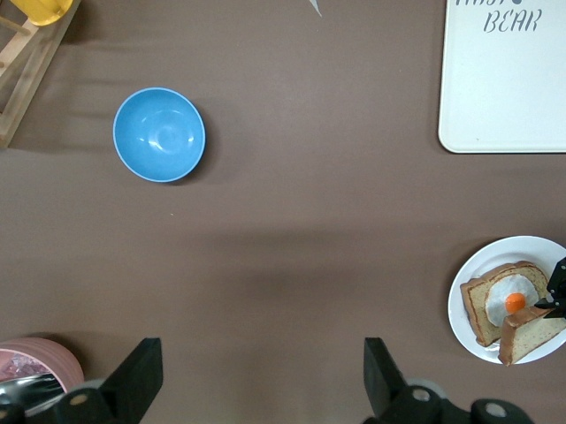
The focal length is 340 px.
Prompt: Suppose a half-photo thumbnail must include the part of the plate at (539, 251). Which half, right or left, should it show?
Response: right

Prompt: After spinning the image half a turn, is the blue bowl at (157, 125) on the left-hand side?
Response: no

